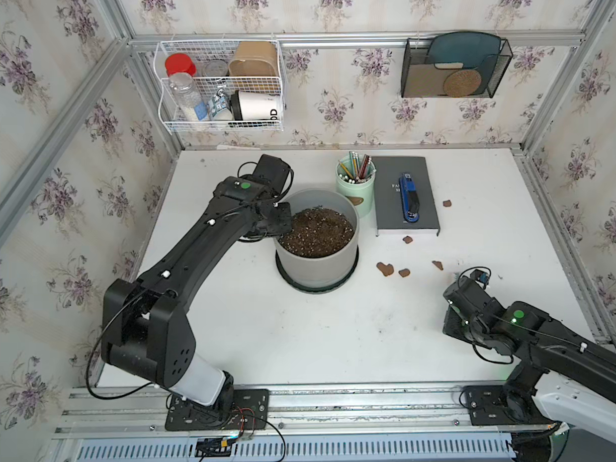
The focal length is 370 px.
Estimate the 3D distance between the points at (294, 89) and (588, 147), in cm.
84.5
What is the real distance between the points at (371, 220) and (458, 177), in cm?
31.4
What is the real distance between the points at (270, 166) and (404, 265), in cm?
47.8
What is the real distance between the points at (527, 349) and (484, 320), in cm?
8.4
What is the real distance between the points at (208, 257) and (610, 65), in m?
1.040
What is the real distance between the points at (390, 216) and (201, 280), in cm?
60.4
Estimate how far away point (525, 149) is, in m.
1.259
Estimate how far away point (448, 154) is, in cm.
123.3
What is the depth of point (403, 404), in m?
0.763
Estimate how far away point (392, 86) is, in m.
1.083
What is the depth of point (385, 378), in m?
0.780
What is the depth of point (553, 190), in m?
1.160
